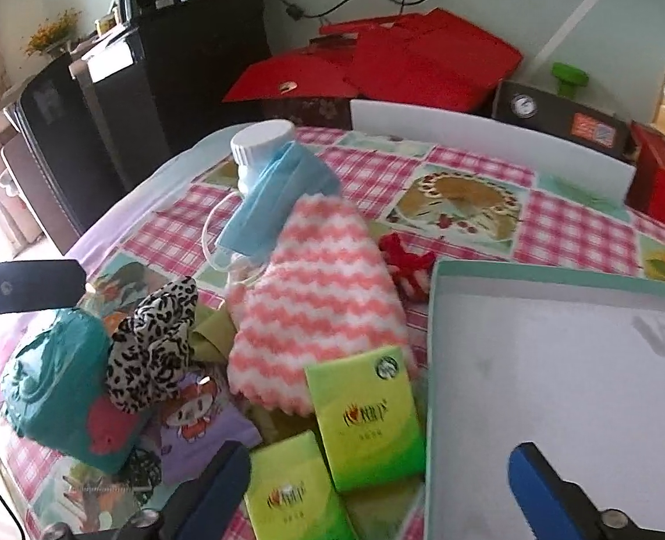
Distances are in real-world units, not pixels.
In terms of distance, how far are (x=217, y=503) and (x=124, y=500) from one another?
0.166m

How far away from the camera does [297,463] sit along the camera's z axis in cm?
15.5

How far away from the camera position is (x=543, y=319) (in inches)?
8.54

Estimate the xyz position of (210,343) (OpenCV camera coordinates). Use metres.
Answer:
(-0.073, 0.041, 0.200)

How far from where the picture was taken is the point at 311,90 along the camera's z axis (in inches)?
22.23

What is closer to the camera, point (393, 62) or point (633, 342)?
point (633, 342)

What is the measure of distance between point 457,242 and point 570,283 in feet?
0.334

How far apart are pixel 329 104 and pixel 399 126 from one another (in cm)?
24.1

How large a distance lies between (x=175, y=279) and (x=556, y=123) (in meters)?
0.469

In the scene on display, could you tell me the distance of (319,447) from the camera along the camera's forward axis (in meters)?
0.174

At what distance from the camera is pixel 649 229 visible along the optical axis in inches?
10.93

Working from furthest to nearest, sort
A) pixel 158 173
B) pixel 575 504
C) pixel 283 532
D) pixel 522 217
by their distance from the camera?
pixel 158 173 → pixel 522 217 → pixel 283 532 → pixel 575 504

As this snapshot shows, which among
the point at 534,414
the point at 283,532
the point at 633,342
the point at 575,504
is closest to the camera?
the point at 575,504

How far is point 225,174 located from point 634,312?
18.20 inches

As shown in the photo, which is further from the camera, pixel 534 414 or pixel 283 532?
pixel 534 414

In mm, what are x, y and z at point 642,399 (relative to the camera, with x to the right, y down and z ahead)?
(204, 74, 158)

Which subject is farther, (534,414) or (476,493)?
(534,414)

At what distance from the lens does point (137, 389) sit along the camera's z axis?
0.172 metres

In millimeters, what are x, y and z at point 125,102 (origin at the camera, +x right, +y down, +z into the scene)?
(-528, -452, 732)

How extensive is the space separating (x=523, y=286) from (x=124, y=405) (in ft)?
0.878

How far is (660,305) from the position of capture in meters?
0.201

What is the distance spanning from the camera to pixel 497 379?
0.191 metres

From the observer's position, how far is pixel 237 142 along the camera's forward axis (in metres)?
0.258
